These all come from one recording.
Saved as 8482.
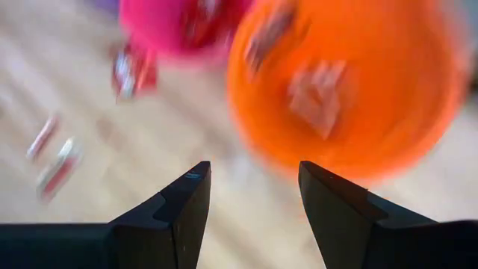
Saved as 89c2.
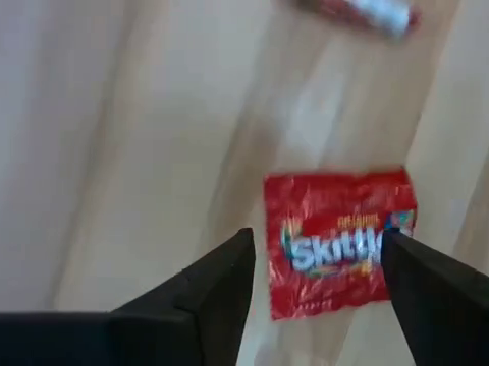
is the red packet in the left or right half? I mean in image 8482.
left

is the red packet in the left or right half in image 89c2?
right

